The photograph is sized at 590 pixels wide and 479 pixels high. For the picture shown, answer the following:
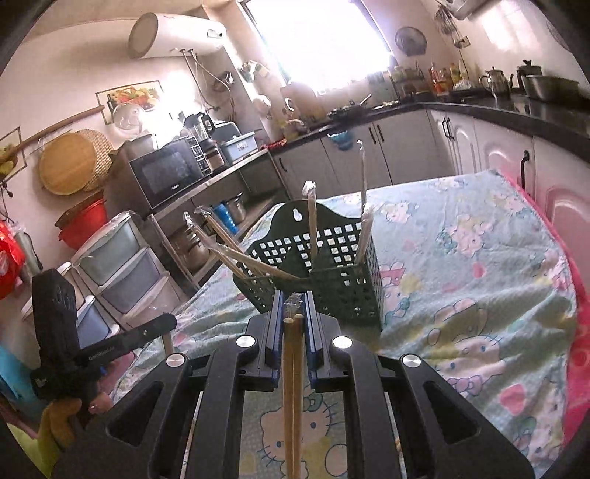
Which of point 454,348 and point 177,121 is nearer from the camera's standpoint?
point 454,348

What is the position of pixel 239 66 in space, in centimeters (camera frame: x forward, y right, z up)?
(165.4, -51.5, 170.5)

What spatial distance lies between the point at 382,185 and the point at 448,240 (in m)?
1.418

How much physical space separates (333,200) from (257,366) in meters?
0.649

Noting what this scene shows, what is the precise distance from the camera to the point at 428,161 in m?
1.348

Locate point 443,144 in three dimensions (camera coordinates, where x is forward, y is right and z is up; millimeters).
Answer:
(1103, 948, 621)

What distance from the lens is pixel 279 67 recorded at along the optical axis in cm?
182.7

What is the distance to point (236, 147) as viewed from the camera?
1.486 meters

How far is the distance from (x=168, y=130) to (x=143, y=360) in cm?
156.9

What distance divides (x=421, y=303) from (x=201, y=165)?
4.141 ft

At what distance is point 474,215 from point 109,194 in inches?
60.24

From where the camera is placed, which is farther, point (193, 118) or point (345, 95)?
point (345, 95)

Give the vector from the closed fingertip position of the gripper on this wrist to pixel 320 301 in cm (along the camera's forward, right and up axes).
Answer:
(13.7, 3.2, -3.5)

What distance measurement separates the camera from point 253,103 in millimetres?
1777

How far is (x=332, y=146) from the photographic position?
5.111 feet

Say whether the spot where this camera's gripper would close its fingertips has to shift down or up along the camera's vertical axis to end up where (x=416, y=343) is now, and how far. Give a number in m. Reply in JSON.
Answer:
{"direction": "down", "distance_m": 0.077}

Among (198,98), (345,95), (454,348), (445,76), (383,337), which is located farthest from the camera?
(345,95)

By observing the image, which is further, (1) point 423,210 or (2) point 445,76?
(2) point 445,76

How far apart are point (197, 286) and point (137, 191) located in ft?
1.778

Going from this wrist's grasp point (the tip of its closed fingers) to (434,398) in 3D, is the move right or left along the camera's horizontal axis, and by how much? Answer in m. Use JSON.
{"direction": "right", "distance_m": 0.042}

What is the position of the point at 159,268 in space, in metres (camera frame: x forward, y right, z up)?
(0.915, -0.622, -0.119)

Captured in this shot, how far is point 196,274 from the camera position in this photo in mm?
1023

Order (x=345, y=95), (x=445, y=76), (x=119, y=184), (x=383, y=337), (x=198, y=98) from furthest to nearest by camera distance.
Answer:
(x=345, y=95)
(x=198, y=98)
(x=445, y=76)
(x=119, y=184)
(x=383, y=337)

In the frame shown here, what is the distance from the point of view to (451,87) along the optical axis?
1072 millimetres

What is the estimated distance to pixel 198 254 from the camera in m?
1.042

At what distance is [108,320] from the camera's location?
0.675m

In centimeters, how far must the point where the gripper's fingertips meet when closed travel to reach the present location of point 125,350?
15.2
